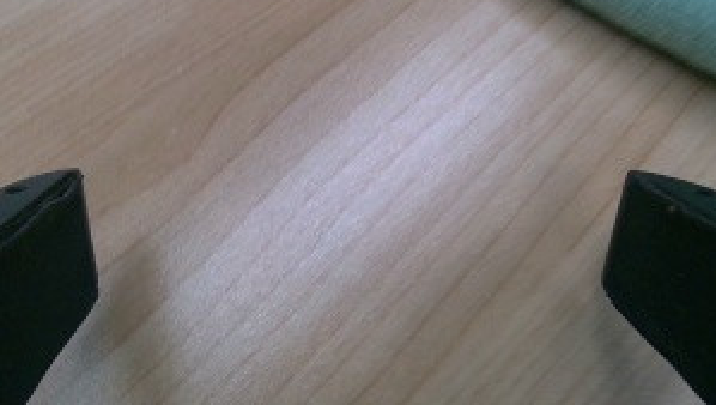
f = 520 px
### I want to know how far point (348, 65) is from the camera.
A) 192 mm B) 124 mm
B)

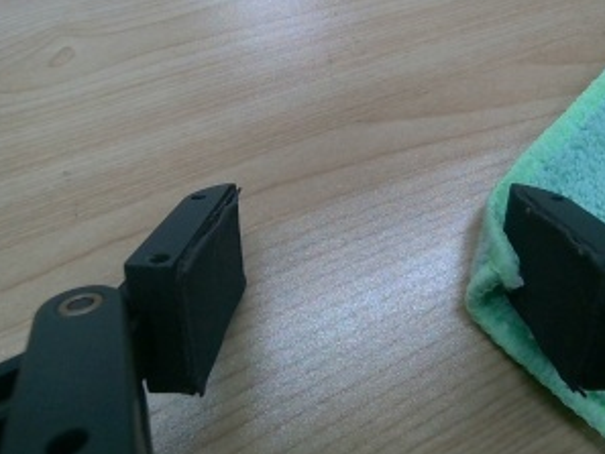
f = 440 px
### I want to know how far point (581, 387) is from the camera.
A) 70 mm B) 32 mm
A)

